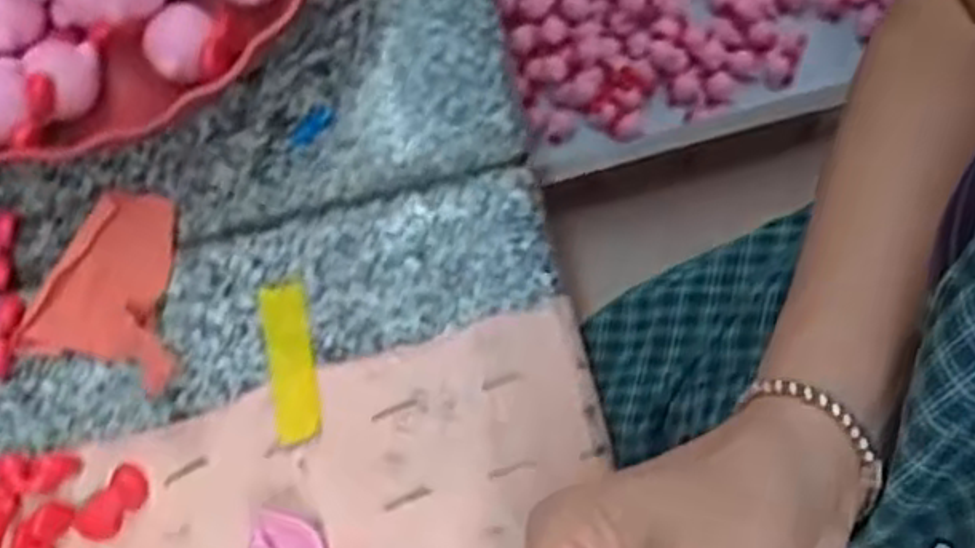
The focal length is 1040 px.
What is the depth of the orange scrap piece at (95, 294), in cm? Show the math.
Endpoints: (150, 193), (150, 394)
Real span: about 7.5 cm
Span in the image = 394 - 193 = 201 px
Depth = focal length * real span / span in the image = 1040 * 7.5 / 201 = 38.8 cm
